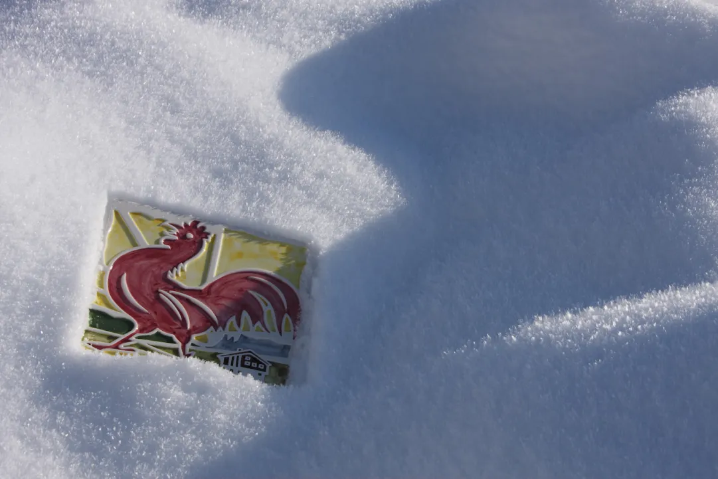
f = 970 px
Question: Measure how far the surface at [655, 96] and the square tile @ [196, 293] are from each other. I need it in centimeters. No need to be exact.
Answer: From the surface at [655, 96] to the square tile @ [196, 293] it is 26 centimeters.

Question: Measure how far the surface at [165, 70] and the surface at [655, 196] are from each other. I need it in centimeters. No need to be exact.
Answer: From the surface at [165, 70] to the surface at [655, 196] it is 26 centimeters.

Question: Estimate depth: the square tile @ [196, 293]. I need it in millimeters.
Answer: The square tile @ [196, 293] appears at a camera distance of 486 millimeters.

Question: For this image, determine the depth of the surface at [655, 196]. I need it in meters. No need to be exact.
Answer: The range from the camera to the surface at [655, 196] is 0.48 meters.

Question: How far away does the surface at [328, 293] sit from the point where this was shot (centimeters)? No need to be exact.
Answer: The surface at [328, 293] has a depth from the camera of 48 centimeters.

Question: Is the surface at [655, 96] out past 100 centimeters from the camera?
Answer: no

